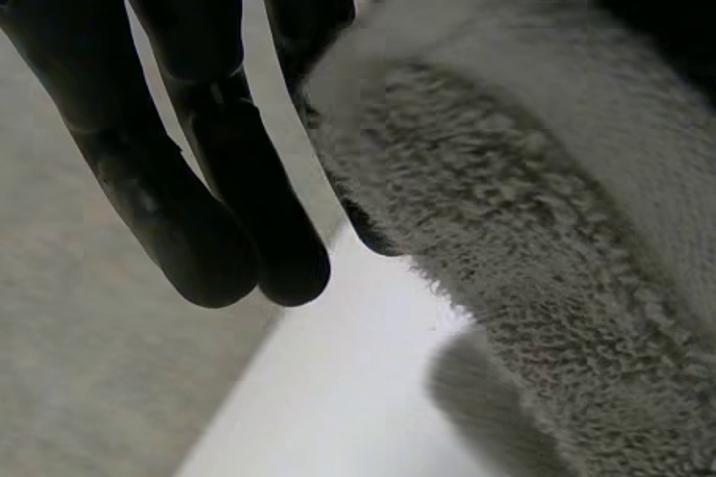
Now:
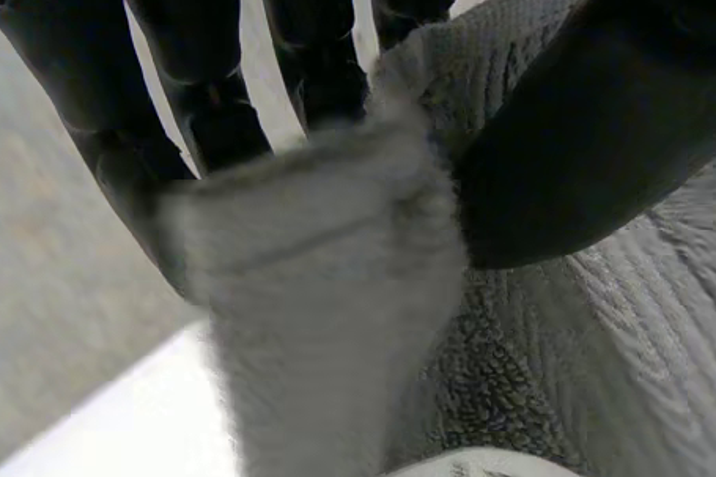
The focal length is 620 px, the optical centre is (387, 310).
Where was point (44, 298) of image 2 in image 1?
[150, 322]
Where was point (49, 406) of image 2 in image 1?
[192, 422]
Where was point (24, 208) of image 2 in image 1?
[100, 242]
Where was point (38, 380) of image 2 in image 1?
[173, 400]
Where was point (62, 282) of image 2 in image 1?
[160, 302]
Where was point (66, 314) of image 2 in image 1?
[176, 330]
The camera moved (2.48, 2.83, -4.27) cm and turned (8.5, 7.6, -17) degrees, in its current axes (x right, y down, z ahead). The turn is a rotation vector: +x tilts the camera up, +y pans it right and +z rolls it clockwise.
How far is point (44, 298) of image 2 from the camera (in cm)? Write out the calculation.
Match in image 1: (150, 322)
Lens distortion: small
Without the rotation = (150, 322) rotated by (-8.5, -7.6, 17) degrees = (43, 329)
Shift in y = 329 - 298 = 31 px
Pixels from centre = 329 - 310 = 19 px
Depth = (focal length · move down - pixels from centre · move ahead) / shift = (620 · 2.83 - 19 · (-4.27)) / 31 = (1754.6 - (-81.13)) / 31 = 1835.73 / 31 = 59.2 cm
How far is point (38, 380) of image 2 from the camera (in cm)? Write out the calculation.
Match in image 1: (173, 400)
Lens distortion: small
Without the rotation = (173, 400) rotated by (-8.5, -7.6, 17) degrees = (37, 418)
Shift in y = 418 - 380 = 38 px
Pixels from centre = 418 - 310 = 108 px
Depth = (focal length · move down - pixels from centre · move ahead) / shift = (620 · 2.83 - 108 · (-4.27)) / 38 = (1754.6 - (-461.16)) / 38 = 2215.76 / 38 = 58.3 cm
